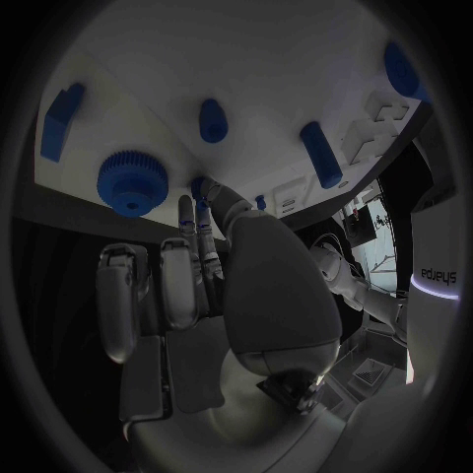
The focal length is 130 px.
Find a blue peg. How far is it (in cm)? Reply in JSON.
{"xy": [213, 118], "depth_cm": 4.6}
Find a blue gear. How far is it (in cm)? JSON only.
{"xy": [131, 181], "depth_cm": 7.4}
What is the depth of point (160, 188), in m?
0.10
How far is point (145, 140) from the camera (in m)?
0.07
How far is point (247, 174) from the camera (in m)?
0.11
